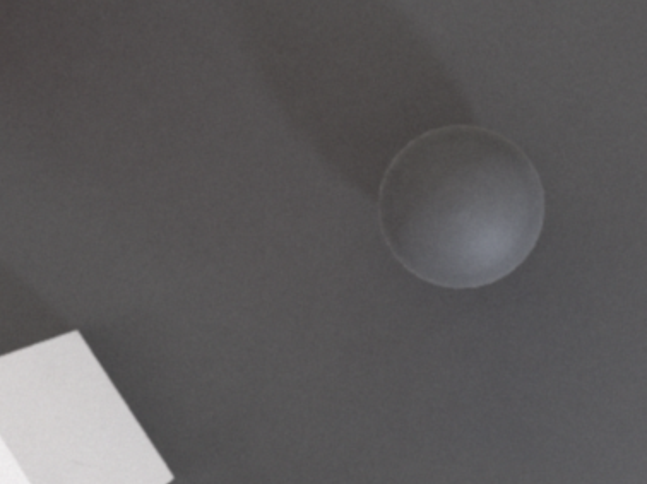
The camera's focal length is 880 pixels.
Looking at the block at (2, 481) and the surface at (255, 344), what sits nearer the lens is the block at (2, 481).
The camera is separated from the ball at (461, 206) by 7.9 inches.
From where the picture was taken, the surface at (96, 16) is about 10.0 inches away.
The camera sees the surface at (336, 127) at a depth of 9.6 inches.
Between the block at (2, 481) and the ball at (461, 206), the distance is 4.8 inches.
From where the picture was taken, the surface at (524, 86) is about 9.2 inches away.
